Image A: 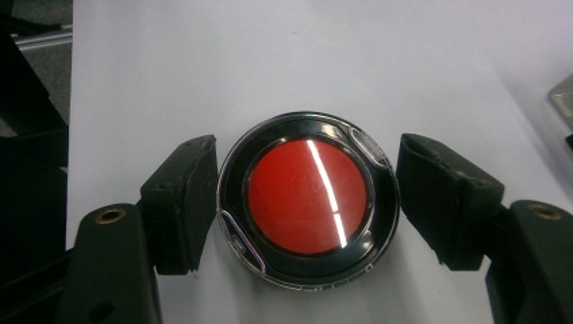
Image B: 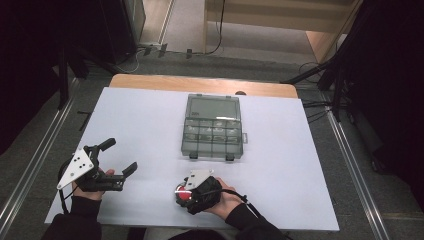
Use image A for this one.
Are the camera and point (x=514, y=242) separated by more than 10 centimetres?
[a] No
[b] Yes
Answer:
[a] No
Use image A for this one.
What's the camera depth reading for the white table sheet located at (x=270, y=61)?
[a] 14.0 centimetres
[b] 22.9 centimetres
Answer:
[a] 14.0 centimetres
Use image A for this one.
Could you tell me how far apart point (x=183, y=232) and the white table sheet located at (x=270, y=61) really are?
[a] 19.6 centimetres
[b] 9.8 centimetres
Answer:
[b] 9.8 centimetres
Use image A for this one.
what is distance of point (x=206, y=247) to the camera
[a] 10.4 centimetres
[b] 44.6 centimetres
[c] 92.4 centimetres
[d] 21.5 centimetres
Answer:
[a] 10.4 centimetres
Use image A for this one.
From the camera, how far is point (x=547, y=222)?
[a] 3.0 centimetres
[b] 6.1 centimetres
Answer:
[b] 6.1 centimetres
